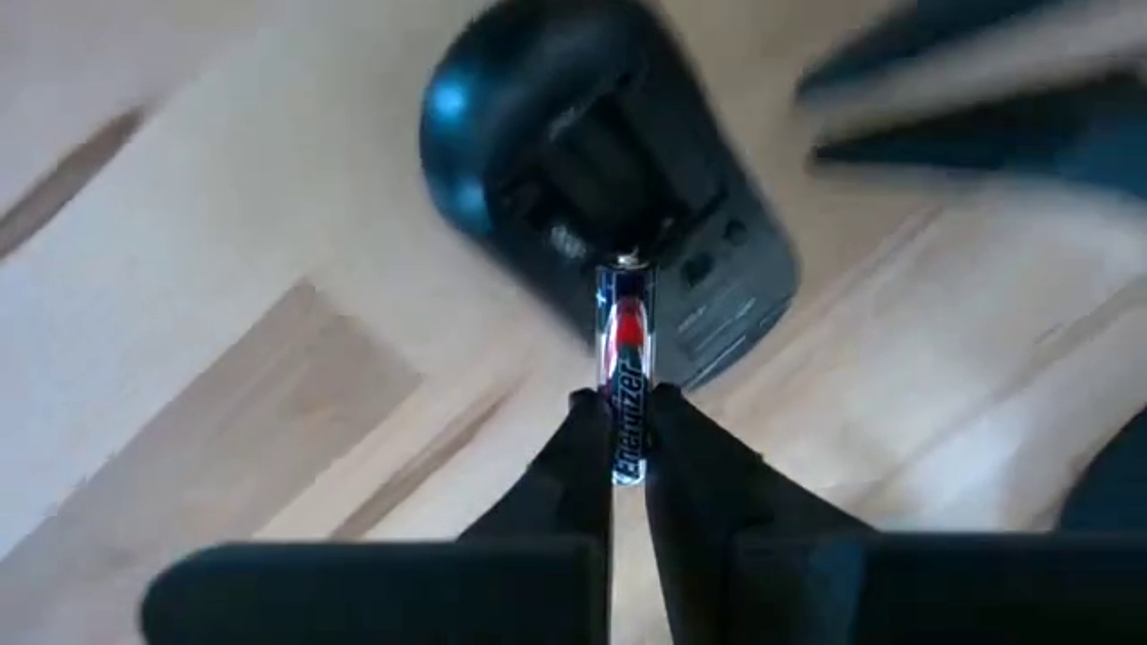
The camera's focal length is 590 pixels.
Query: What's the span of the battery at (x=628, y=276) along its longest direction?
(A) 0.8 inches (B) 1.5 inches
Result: (B)
